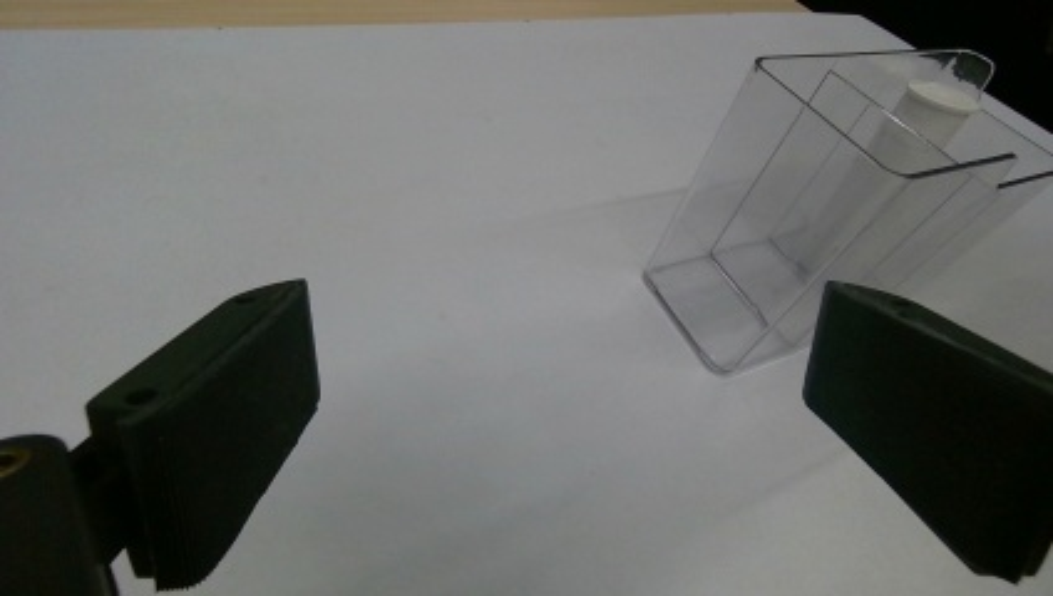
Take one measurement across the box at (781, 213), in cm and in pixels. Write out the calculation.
Physical span ~ 16.3 cm
Edges: (660, 305), (986, 60)
Apparent span = sqrt((986 - 660)**2 + (305 - 60)**2) = 408 px
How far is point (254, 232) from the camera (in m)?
0.214
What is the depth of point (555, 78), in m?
0.338
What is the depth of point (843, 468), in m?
0.201
